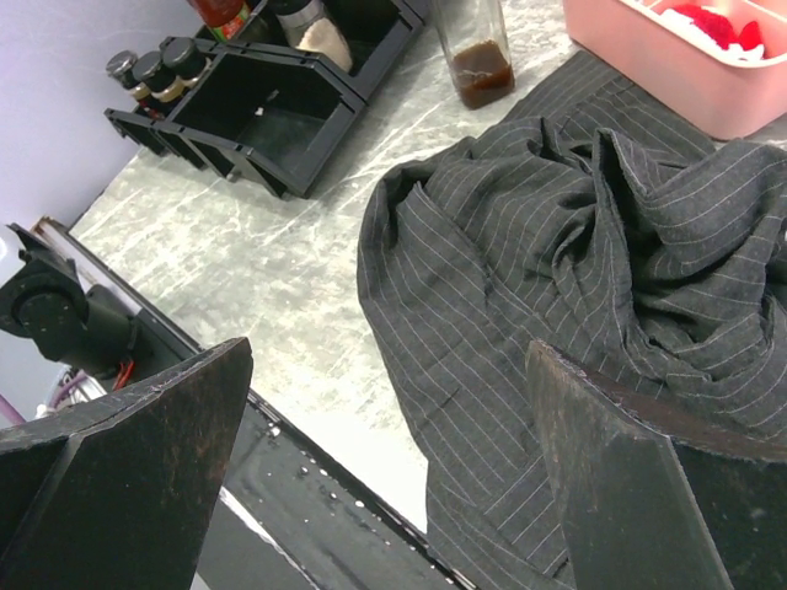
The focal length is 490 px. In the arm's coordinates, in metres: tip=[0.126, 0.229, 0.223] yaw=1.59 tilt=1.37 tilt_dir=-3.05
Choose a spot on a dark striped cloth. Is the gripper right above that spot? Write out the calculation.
Dark striped cloth: at (590, 246)
Spot straight below the gripper: (501, 449)
Gap right in the picture: about 0.074 m
Gap up in the picture: about 0.124 m
Picture right, in the arm's axes = (cos(yaw), sin(yaw)) = (cos(1.59), sin(1.59)) = (-0.019, 1.000)
Picture up, in the arm's axes = (-sin(yaw), cos(yaw)) = (-1.000, -0.019)
Move = gap right * picture right + gap up * picture up = 0.074 * (-0.019, 1.000) + 0.124 * (-1.000, -0.019) = (-0.125, 0.072) m
New position = tip + move = (0.126, 0.229) + (-0.125, 0.072) = (0.001, 0.301) m
Distance to move = sqrt((-0.125)^2 + 0.072^2) = 0.144 m
Lined up (within 0.02 m)? 0.144 >= 0.02, so no
